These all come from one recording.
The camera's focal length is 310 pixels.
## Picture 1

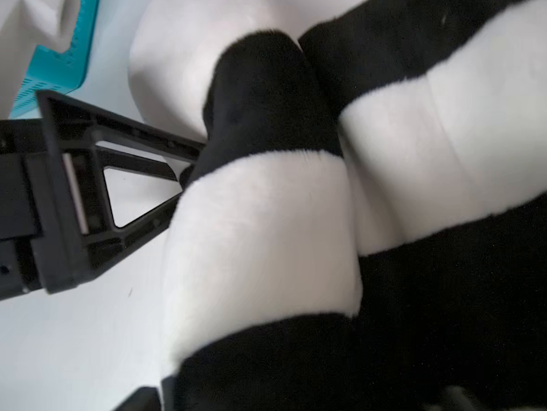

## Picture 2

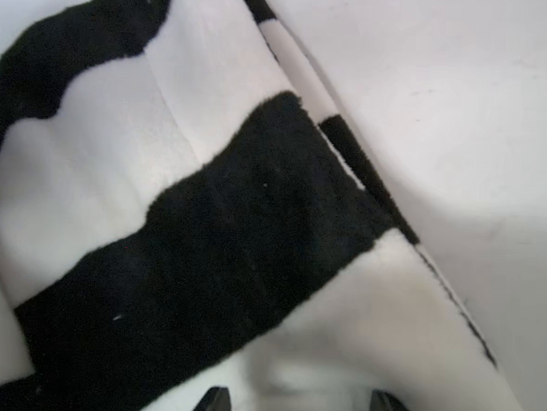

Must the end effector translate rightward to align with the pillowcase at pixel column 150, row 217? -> nope
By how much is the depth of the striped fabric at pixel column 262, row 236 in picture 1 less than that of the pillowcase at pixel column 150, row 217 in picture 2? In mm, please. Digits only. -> 36
